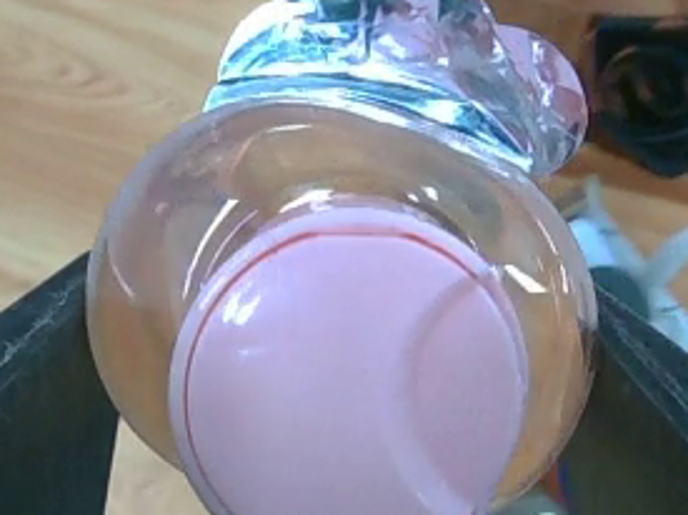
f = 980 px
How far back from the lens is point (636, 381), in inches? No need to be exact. about 4 in
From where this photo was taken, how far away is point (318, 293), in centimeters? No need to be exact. about 9 cm
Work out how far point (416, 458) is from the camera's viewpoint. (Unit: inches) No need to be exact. about 4 in
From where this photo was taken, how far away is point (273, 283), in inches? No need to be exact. about 4 in
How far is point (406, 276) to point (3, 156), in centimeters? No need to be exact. about 49 cm
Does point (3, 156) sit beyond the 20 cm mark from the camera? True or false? true
